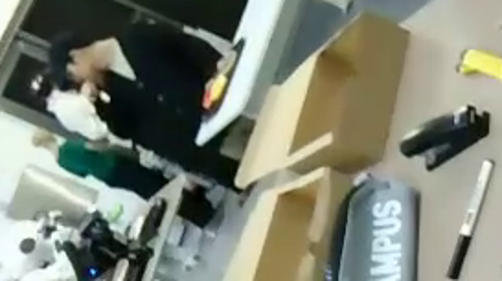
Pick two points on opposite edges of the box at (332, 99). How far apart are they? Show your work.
True span ≈ 25.4 cm
Opposite edges: (306, 172), (365, 13)
Apparent span = √((365 − 306)² + (172 − 13)²) = 170 px
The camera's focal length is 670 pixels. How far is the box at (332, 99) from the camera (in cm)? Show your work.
Depth = focal length × true span / apparent span = 670 × 25.4 / 170 = 100.1 cm
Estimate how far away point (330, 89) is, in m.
1.004
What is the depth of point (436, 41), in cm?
87.8
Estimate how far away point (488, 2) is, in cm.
79.0
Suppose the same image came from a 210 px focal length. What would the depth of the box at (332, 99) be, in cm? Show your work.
Depth = focal length × true span / apparent span = 210 × 25.4 / 170 = 31.4 cm
